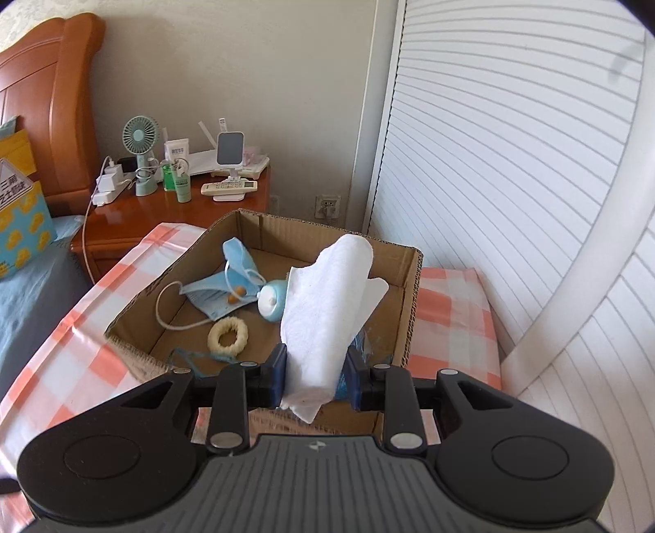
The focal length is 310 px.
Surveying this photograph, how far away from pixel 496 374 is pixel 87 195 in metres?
0.945

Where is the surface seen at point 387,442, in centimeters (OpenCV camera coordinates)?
(1.5, 3.7, 6.1)

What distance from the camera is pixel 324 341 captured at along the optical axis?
5.44 inches

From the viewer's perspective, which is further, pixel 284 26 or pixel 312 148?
pixel 312 148

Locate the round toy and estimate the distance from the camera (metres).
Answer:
(272, 302), 0.295 metres

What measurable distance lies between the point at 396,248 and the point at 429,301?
8.6 cm

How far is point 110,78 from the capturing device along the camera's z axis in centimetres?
59.4

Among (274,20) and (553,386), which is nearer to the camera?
(553,386)

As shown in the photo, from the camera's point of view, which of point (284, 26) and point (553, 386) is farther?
point (284, 26)

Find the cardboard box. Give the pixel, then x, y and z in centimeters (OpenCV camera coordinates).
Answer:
(412, 295), at (9.2, 1.5, 29.4)

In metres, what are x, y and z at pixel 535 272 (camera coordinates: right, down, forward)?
(0.271, -0.009, 0.314)

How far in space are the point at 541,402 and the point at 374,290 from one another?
262 millimetres

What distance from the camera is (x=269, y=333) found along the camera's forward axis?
12.19 inches

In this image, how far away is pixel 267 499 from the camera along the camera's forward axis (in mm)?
44

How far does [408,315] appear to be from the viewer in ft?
0.913

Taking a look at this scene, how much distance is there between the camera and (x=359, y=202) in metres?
1.005

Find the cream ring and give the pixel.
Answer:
(228, 337)

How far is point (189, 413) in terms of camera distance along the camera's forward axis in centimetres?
7.9

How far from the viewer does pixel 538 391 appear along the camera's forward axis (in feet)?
0.847

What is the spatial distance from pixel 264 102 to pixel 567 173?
30.80 inches
